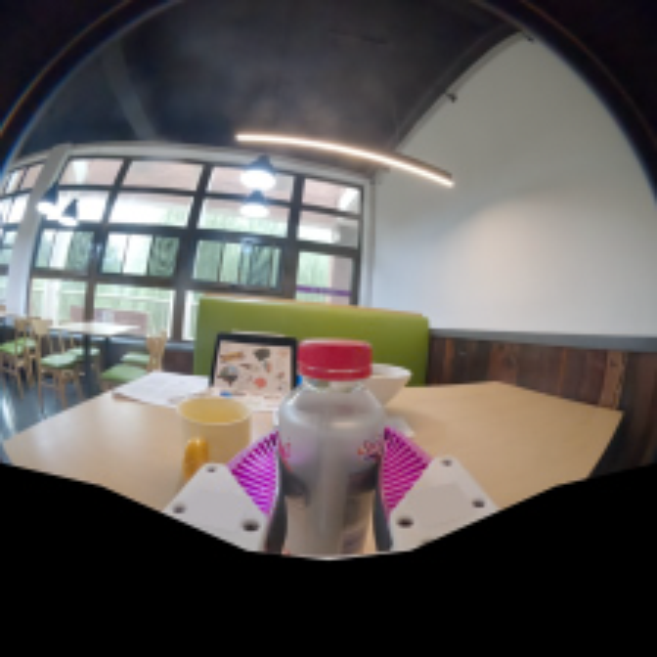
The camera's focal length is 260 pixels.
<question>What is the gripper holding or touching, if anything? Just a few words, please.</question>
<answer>A clear plastic bottle</answer>
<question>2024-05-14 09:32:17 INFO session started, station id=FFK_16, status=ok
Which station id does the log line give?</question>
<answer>The station id in the log line is FFK_16.</answer>
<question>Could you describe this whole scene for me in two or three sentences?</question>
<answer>This looks like a casual dining area, with pale tables, wooden chairs and a padded bench by a wall. Large gridded windows let in daylight, and lamps hang from a dark ceiling. On the nearest table there are a cup, a bowl, some papers and a dark-framed panel covered in small pictures, with a gripper and a bottle in the foreground.</answer>
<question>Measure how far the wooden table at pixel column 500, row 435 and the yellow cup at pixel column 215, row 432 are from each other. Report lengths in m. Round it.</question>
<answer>Roughly 0.5 metres</answer>
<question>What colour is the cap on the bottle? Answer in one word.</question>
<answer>Red</answer>
